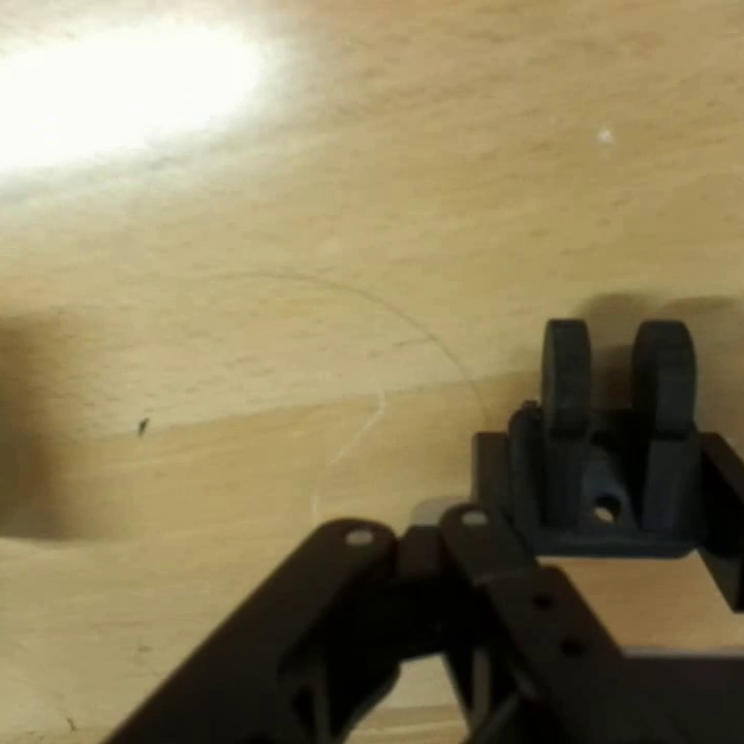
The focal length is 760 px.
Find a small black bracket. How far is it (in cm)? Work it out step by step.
Position in the image: (588, 473)
Edge pixels: (475, 438), (699, 438)
Apparent size = 699 - 475 = 224 px
Real size ≈ 4.5 cm
Distance = focal length · real size / apparent size = 760 · 4.5 / 224 = 15.3 cm
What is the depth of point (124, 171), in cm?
16.4
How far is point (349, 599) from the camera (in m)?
0.105
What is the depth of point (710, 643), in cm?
19.6
